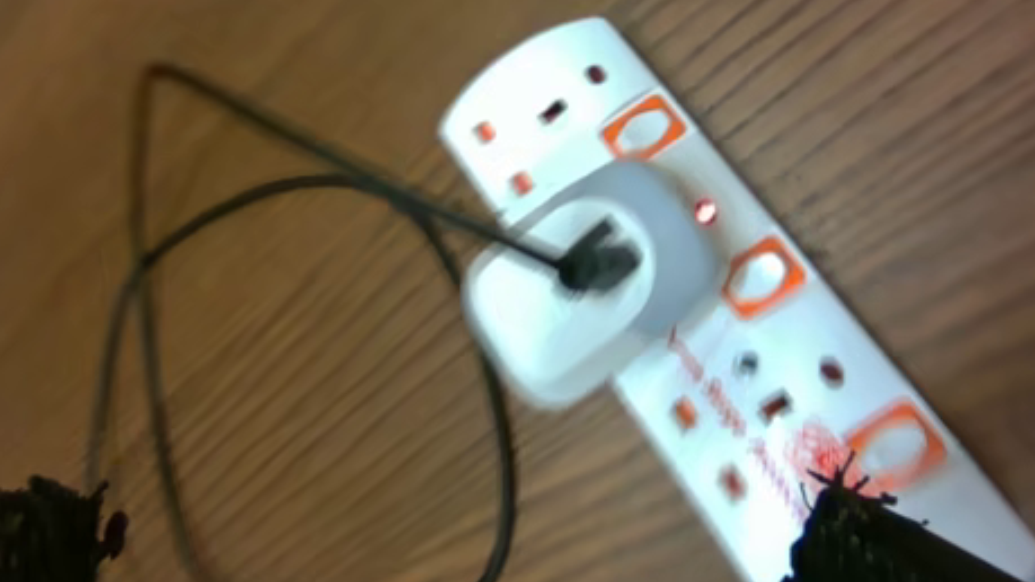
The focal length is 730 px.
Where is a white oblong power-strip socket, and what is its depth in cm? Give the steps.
Pixel: (767, 393)
Edge pixels: (638, 420), (819, 278)
Size in pixels = sqrt((819 - 638)**2 + (420 - 278)**2) = 230 px
Real size ~ 6.5 cm
Depth = focal length * real size / size in pixels = 730 * 6.5 / 230 = 20.6 cm
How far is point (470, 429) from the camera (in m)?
0.27
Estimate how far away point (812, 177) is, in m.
0.22
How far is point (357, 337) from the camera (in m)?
0.30
